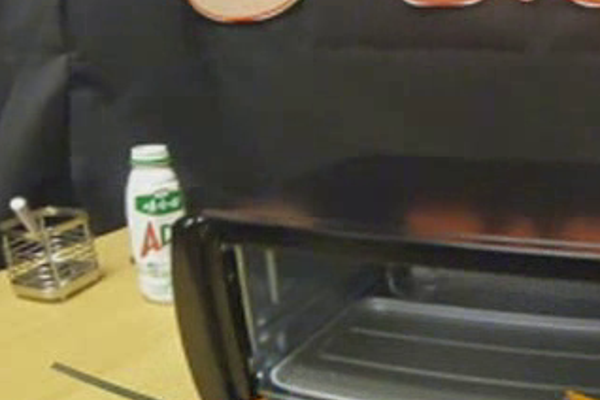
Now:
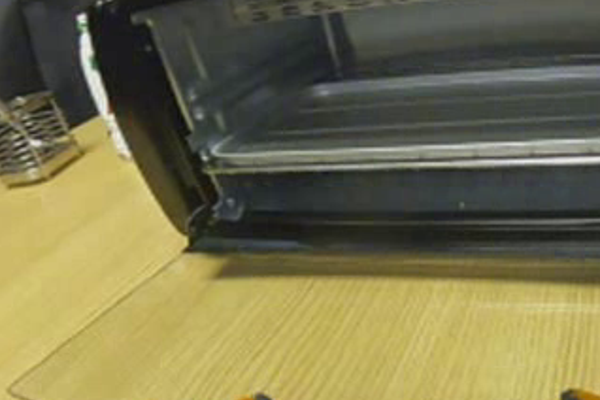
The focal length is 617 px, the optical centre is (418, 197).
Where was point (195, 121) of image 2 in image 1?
[258, 343]
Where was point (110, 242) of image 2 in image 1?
out of view
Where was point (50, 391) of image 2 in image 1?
out of view
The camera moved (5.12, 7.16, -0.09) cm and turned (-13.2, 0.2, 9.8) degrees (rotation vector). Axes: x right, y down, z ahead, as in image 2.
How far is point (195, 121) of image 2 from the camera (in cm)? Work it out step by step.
In image 1: (258, 343)
Lens distortion: too large to triangulate
Estimated depth: about 33.3 cm
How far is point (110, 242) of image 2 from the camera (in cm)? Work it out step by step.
In image 1: out of view, so can't triangulate
Estimated depth: about 43.9 cm
